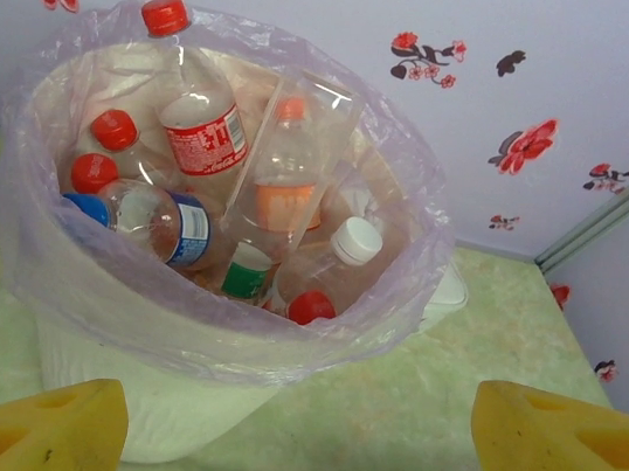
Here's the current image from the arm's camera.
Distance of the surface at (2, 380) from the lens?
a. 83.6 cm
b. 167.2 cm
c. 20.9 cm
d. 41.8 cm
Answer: d. 41.8 cm
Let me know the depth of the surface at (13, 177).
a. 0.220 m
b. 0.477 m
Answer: a. 0.220 m
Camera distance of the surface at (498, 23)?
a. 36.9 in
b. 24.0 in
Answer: b. 24.0 in
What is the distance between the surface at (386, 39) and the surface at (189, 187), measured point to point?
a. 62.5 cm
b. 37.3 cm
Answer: b. 37.3 cm
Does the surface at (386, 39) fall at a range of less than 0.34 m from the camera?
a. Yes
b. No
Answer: b. No
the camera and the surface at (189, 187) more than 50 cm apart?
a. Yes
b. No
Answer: b. No
